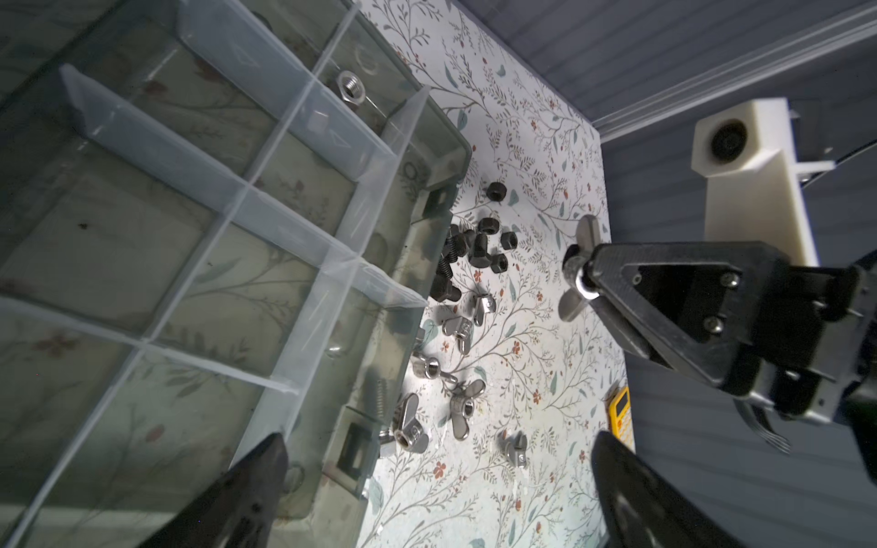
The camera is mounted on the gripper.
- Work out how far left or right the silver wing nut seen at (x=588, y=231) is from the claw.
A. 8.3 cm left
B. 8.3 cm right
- B
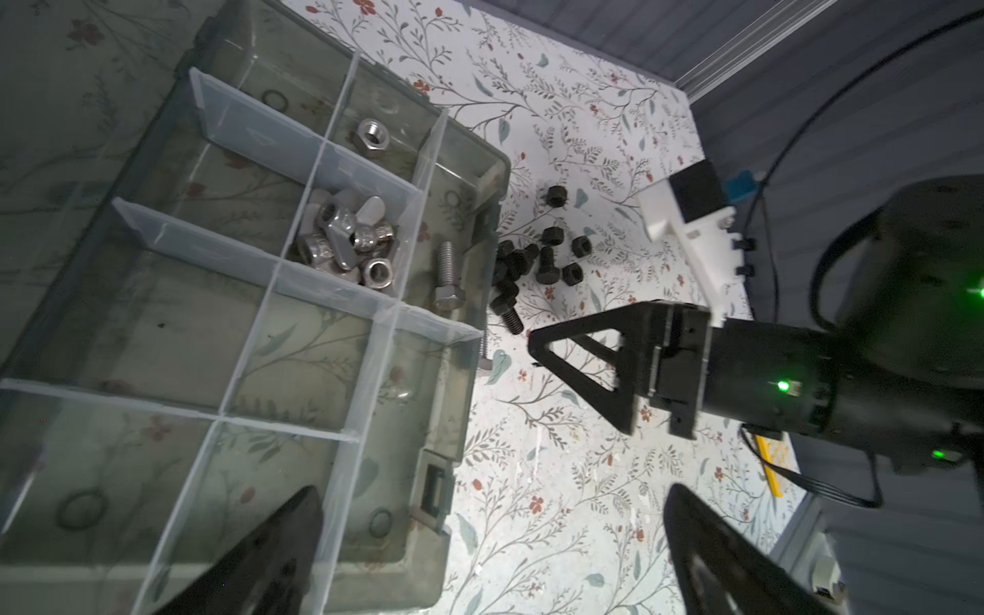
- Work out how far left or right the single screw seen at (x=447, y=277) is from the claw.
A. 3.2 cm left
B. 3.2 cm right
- A
